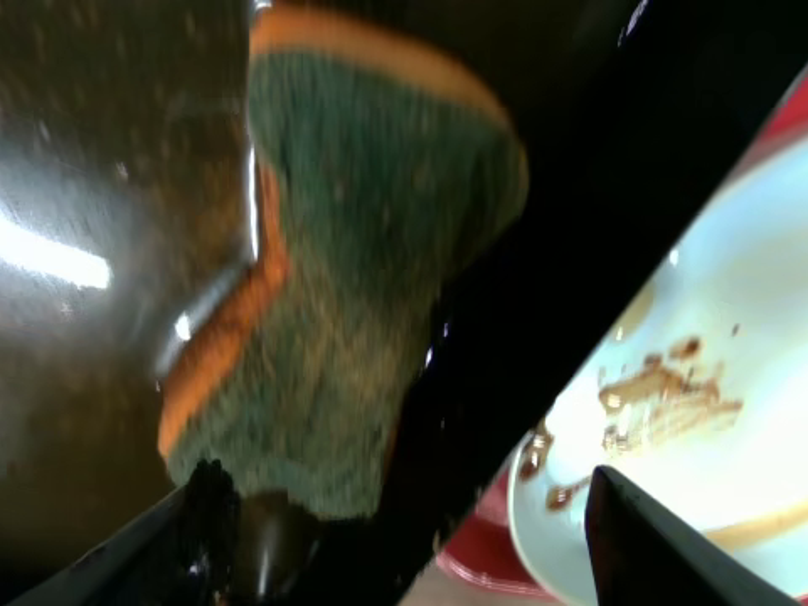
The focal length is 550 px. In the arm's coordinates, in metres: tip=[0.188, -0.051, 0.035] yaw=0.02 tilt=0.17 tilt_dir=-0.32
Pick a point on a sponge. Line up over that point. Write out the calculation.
Sponge: pixel (389, 150)
Spot straight below the gripper: (392, 424)
Offset right in the picture ≈ 0.000 m
Offset up in the picture ≈ 0.056 m
Picture right, in the arm's axes = (cos(yaw), sin(yaw)) = (cos(0.02), sin(0.02)) = (1.000, 0.020)
Picture up, in the arm's axes = (-sin(yaw), cos(yaw)) = (-0.020, 1.000)
Move = offset right × picture right + offset up × picture up = 0.000 × (1.000, 0.020) + 0.056 × (-0.020, 1.000) = (-0.001, 0.056) m
Goal = tip + move = (0.188, -0.051) + (-0.001, 0.056) = (0.187, 0.005) m
Distance to move = √((-0.001)² + 0.056²) = 0.056 m
Lined up before moving (within 0.02 m)? 0.056 ≥ 0.02, so no
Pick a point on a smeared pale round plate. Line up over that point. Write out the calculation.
Smeared pale round plate: pixel (802, 278)
Spot straight below the gripper: (392, 424)
Offset right in the picture ≈ 0.116 m
Offset up in the picture ≈ 0.011 m
Picture right, in the arm's axes = (cos(yaw), sin(yaw)) = (cos(0.02), sin(0.02)) = (1.000, 0.020)
Picture up, in the arm's axes = (-sin(yaw), cos(yaw)) = (-0.020, 1.000)
Move = offset right × picture right + offset up × picture up = 0.116 × (1.000, 0.020) + 0.011 × (-0.020, 1.000) = (0.116, 0.013) m
Goal = tip + move = (0.188, -0.051) + (0.116, 0.013) = (0.304, -0.038) m
Distance to move = √(0.116² + 0.013²) = 0.117 m
Lined up before moving (within 0.02 m)? 0.117 ≥ 0.02, so no
